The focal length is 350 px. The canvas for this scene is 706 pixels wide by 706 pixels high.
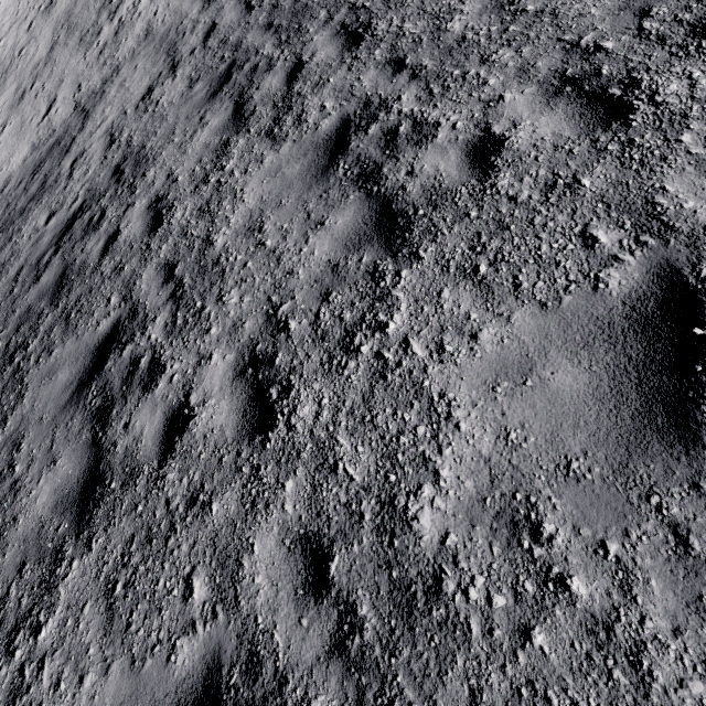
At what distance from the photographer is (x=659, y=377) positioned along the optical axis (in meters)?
2.17

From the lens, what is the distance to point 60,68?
34.7ft

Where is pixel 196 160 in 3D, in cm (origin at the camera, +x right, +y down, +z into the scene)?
(-258, -318, 583)

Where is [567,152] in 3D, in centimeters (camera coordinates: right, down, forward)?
(189, -176, 311)

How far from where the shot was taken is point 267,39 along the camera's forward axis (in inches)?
265

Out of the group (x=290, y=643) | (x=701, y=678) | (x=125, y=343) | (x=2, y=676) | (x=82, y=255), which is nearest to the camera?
(x=701, y=678)

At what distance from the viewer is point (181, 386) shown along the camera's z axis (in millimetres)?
3777

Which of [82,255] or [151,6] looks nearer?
[82,255]

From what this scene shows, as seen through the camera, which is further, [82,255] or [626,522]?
[82,255]

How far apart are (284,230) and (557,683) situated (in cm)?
439

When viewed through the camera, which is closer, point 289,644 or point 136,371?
point 289,644

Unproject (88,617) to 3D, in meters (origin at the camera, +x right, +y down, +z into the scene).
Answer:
(-2.26, 2.26, 3.02)

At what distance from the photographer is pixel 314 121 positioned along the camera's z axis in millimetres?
4918

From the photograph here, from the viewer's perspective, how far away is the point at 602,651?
178 cm

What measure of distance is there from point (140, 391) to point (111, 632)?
2.21 m

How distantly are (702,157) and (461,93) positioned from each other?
2.44m

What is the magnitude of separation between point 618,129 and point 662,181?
697 millimetres

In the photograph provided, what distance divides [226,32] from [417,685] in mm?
10855

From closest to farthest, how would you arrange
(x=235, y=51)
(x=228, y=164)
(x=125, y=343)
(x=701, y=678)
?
1. (x=701, y=678)
2. (x=125, y=343)
3. (x=228, y=164)
4. (x=235, y=51)

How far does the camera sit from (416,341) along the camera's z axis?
2910mm

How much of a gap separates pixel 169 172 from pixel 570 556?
7311 mm

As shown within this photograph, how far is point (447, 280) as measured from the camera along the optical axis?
3.04 metres

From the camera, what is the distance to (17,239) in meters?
7.66
